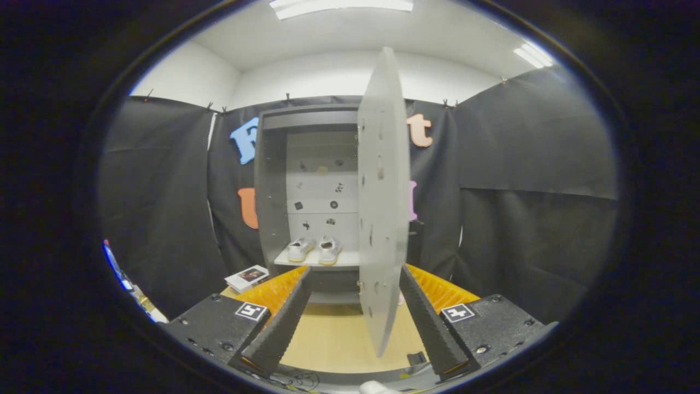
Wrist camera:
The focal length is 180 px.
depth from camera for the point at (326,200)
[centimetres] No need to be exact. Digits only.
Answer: 83
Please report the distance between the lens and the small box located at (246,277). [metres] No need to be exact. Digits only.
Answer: 0.72
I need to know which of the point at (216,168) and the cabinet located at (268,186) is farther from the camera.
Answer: point at (216,168)
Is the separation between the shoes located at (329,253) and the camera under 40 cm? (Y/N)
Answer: N
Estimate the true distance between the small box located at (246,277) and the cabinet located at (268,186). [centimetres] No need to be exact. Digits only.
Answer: 60
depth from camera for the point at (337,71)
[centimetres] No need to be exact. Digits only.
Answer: 124
